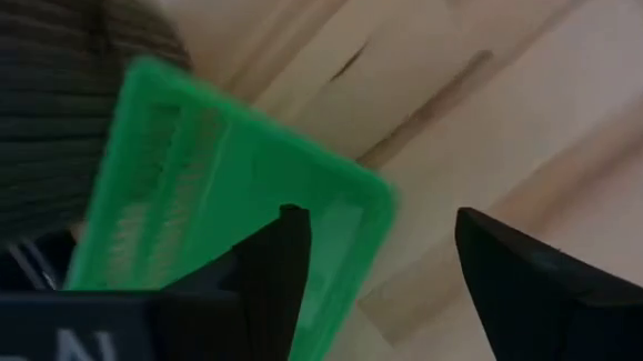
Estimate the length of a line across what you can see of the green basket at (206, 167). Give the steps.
Actual span ~ 13.0 cm
Edge pixels: (102, 171), (372, 257)
Apparent span = sqrt((372 - 102)**2 + (257 - 171)**2) = 283 px
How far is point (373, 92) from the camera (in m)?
0.177
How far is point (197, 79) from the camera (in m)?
0.200
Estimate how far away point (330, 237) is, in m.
0.191
